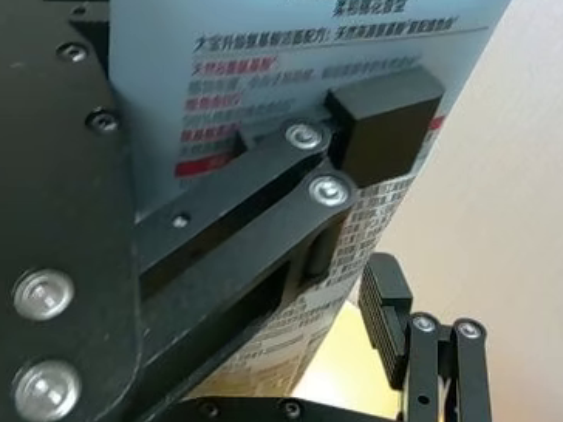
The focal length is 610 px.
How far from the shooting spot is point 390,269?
17.0 cm

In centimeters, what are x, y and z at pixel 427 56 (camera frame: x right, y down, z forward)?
(2.3, -2.5, 10.0)

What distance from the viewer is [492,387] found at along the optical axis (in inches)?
15.18

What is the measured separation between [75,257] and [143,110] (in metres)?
0.031

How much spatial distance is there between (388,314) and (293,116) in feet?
0.275

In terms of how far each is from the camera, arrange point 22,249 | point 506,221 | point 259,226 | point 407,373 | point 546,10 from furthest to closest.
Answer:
point 506,221
point 546,10
point 407,373
point 259,226
point 22,249

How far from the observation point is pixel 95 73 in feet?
0.263

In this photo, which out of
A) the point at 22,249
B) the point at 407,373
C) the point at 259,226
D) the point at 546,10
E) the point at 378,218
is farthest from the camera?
the point at 546,10

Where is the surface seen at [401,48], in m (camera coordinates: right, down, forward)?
(0.018, -0.025, 0.095)

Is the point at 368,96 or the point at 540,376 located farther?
the point at 540,376

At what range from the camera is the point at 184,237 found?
8.0 centimetres

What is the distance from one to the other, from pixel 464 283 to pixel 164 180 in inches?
12.32

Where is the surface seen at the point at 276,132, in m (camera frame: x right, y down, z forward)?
(-0.001, -0.012, 0.091)

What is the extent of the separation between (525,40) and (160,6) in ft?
0.906

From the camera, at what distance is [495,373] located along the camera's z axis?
38.1cm

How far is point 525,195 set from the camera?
33.3cm

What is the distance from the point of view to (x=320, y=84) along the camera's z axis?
9.1 cm

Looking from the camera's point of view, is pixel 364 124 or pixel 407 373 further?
pixel 407 373

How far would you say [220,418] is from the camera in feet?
0.394

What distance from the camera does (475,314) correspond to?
0.375m

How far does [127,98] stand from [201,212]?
19 mm

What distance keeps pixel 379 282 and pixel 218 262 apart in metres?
0.094

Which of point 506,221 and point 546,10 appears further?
point 506,221
